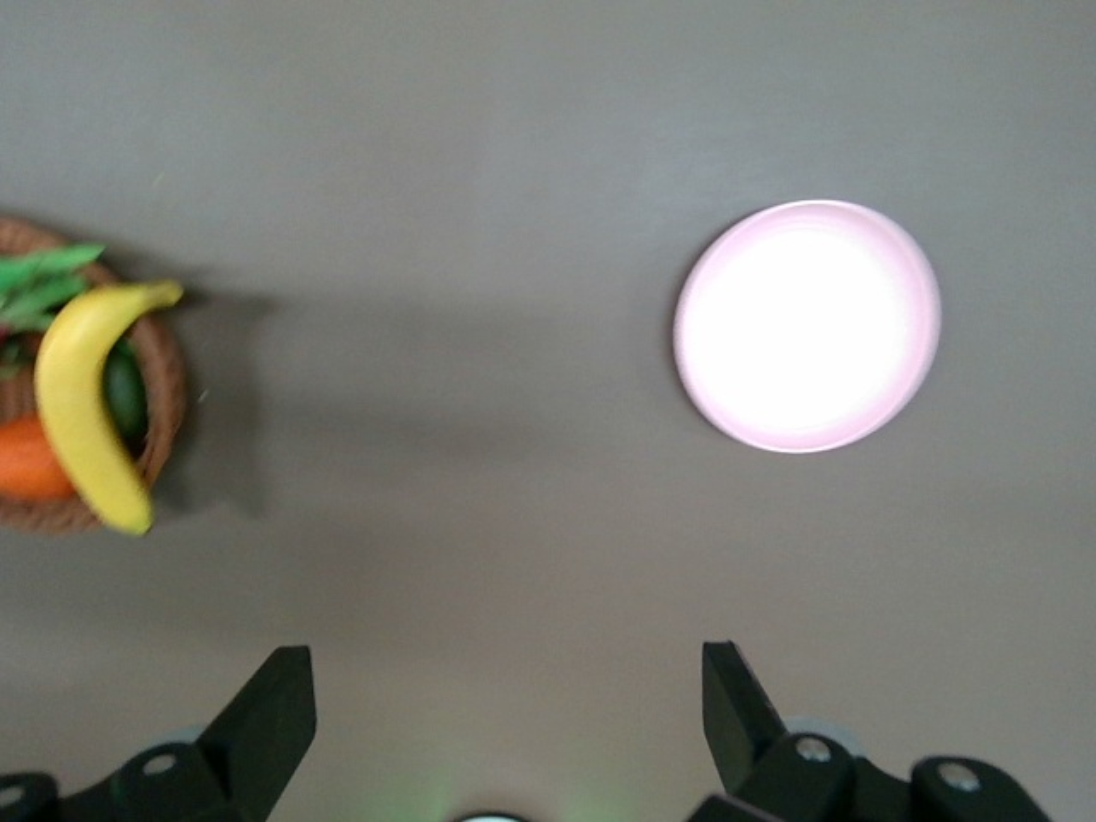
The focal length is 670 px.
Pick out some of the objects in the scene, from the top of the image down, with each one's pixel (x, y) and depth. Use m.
1. pink plate: [807, 326]; 0.525 m
2. brown wicker basket: [160, 362]; 0.499 m
3. yellow banana: [79, 428]; 0.469 m
4. orange carrot: [29, 470]; 0.512 m

